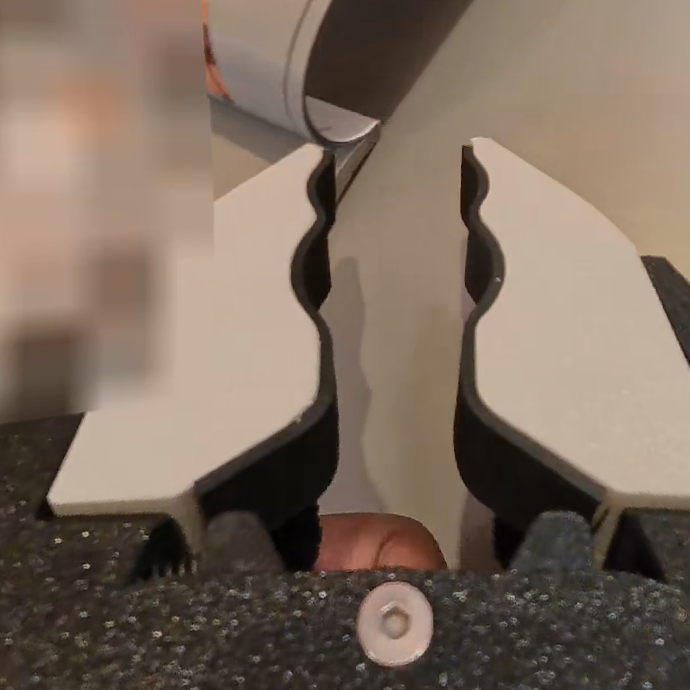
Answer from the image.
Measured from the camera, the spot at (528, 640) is 54mm away.
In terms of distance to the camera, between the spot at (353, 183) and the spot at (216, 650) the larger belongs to the spot at (353, 183).
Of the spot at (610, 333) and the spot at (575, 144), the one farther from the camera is the spot at (575, 144).
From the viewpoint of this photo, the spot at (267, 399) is 77mm away.
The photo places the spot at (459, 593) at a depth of 57mm.
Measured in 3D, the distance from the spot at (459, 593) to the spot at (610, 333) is 40mm.
